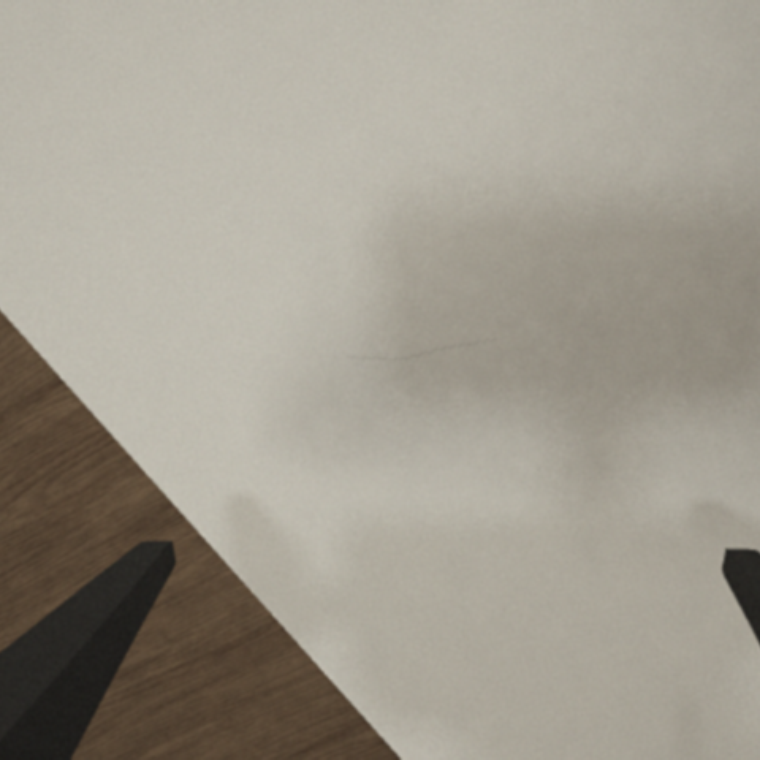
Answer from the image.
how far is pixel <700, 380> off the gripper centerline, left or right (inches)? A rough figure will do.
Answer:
2 right
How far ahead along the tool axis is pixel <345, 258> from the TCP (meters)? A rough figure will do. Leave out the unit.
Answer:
0.03
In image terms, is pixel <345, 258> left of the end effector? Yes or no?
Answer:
yes
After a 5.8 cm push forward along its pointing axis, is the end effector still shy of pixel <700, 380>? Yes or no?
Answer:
no
